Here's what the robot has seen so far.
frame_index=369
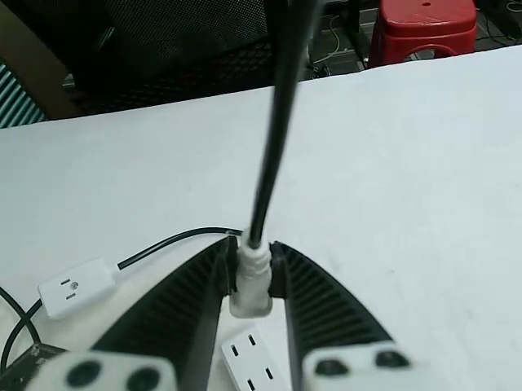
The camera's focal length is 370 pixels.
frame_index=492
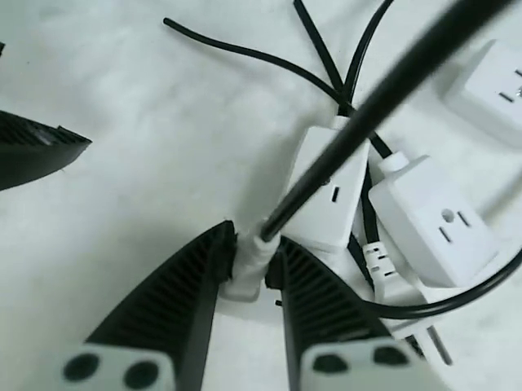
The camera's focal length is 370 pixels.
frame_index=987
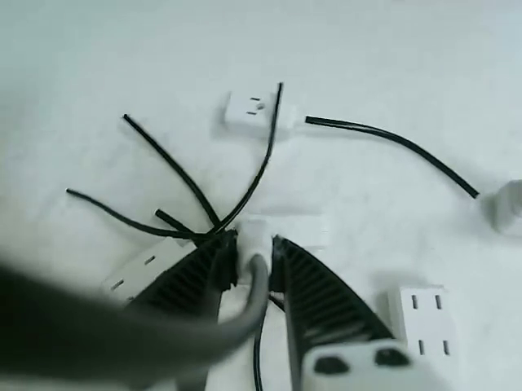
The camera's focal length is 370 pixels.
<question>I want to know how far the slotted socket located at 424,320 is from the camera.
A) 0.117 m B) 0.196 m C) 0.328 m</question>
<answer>B) 0.196 m</answer>
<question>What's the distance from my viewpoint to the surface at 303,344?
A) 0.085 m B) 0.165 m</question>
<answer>A) 0.085 m</answer>
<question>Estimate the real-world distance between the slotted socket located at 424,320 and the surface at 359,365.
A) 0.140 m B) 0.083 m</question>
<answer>A) 0.140 m</answer>
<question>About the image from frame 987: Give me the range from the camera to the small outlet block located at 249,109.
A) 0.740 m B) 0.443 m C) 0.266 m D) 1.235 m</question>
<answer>C) 0.266 m</answer>
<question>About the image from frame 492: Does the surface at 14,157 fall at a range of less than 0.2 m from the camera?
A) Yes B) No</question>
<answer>A) Yes</answer>
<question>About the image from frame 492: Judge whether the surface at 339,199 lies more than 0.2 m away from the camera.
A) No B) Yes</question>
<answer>A) No</answer>
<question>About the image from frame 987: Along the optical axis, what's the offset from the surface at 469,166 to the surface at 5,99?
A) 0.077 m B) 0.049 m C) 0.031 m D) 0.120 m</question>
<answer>B) 0.049 m</answer>
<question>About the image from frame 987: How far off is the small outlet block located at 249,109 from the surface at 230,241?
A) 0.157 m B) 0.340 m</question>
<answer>A) 0.157 m</answer>
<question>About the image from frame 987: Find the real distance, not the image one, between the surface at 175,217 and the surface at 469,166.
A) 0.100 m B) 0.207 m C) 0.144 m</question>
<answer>B) 0.207 m</answer>
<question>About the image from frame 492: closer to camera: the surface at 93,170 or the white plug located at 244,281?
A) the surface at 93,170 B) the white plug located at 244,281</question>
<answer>B) the white plug located at 244,281</answer>
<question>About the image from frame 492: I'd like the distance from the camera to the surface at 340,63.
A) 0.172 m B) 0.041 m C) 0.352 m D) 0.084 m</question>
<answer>A) 0.172 m</answer>
